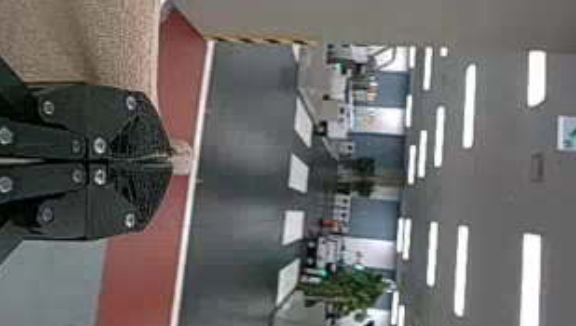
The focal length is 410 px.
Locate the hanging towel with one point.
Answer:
[73, 12]

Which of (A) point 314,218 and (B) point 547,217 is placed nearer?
(B) point 547,217

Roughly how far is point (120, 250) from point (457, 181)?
560.4 cm

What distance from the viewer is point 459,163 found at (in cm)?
644.0

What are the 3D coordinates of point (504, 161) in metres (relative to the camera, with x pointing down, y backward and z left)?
(-0.021, -4.319, -2.373)

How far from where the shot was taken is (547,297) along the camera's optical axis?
3089mm

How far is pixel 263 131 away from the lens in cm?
474.3

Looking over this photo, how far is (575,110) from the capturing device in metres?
2.869

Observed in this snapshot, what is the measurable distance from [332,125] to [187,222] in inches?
254.31

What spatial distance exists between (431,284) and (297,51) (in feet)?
16.335

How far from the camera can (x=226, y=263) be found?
3.830m

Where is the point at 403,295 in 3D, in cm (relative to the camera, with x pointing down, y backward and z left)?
(382.4, -1157.0, -334.7)

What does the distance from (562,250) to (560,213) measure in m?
0.284

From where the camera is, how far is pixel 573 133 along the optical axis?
2.475 metres

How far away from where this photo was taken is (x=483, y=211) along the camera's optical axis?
4950 mm

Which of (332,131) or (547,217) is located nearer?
(547,217)

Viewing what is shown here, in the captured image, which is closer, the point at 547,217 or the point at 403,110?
the point at 547,217

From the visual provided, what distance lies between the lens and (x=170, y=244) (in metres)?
2.701
